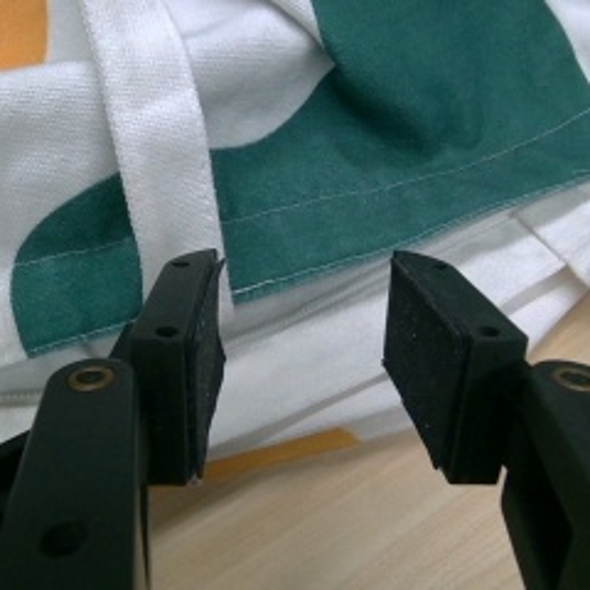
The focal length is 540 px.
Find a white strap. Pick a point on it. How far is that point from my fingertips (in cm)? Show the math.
Where the fingertips would meet: at (315, 330), depth ≈ 11.4 cm
White strap: at (146, 77), depth ≈ 12.5 cm
Forward = object depth - fingertip depth = 12.5 - 11.4 = 1.1 cm
Right of the fingertips ≈ -3.9 cm
Down from the fingertips ≈ -5.9 cm
Total distance = √(forward² + right² + down²) = √(1.1² + (-3.9)² + (-5.9)²) = 7.2 cm
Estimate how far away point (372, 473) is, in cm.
16.4
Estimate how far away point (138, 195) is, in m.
0.129
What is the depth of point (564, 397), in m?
0.069
